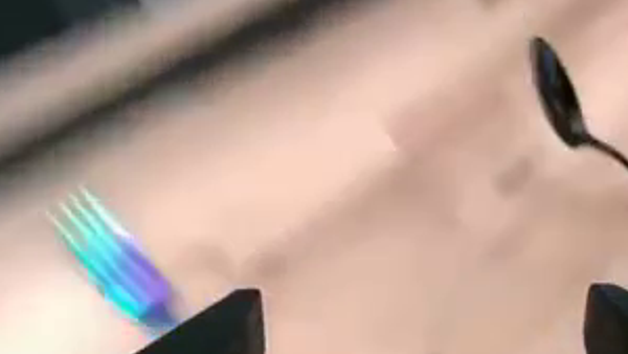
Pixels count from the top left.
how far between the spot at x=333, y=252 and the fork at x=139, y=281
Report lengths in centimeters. 10.3 cm.
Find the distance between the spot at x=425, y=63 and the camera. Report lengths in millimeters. 427 mm.
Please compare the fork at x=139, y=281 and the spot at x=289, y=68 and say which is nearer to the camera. The fork at x=139, y=281.
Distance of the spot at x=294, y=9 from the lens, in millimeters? 400 mm.
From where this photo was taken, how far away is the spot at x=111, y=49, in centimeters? 36.5 cm.
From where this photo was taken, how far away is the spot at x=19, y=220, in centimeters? 33.3 cm.
